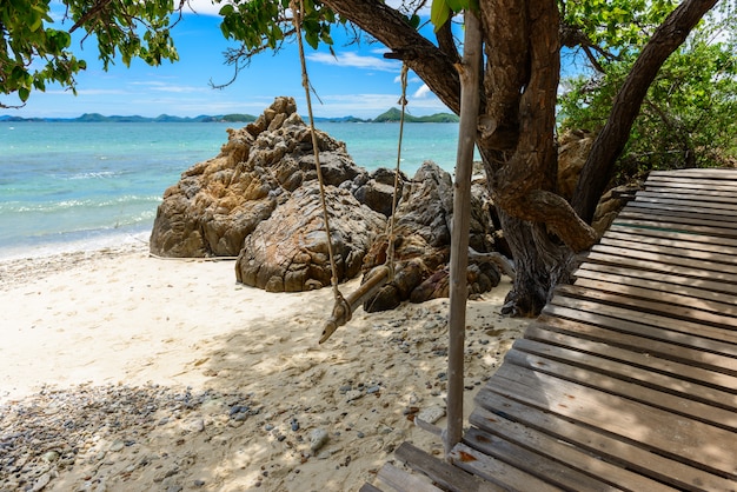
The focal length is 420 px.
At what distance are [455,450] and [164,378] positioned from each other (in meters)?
3.92

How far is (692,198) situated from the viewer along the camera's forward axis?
464 centimetres

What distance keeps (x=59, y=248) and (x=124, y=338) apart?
28.5 feet

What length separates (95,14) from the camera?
13.9 ft

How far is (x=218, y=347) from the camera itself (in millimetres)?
5488

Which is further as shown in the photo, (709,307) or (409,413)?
(409,413)

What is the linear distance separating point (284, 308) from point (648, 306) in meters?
4.99

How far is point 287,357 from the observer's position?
5016mm

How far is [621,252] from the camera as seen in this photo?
12.2 feet

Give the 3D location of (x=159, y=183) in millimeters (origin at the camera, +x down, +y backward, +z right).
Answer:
(-3782, -25359, -12548)

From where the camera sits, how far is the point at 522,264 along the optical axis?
536 cm

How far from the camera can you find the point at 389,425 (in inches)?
140

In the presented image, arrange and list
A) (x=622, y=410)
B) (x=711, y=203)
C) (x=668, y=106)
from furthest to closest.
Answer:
(x=668, y=106) → (x=711, y=203) → (x=622, y=410)

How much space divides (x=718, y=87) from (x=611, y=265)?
5.28 m

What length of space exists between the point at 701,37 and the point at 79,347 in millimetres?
10777

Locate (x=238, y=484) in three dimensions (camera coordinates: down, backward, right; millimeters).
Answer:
(1750, -3100, -955)

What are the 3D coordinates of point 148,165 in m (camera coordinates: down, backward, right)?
(-6.44, -33.72, -17.53)

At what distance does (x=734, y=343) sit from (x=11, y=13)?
15.9 feet

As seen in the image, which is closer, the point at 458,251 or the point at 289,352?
the point at 458,251

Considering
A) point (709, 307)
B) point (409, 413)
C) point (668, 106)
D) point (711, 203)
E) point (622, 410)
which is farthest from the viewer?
point (668, 106)

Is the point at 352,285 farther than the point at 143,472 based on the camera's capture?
Yes

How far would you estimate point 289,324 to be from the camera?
5.99 m

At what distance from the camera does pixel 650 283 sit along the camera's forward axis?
3240 millimetres
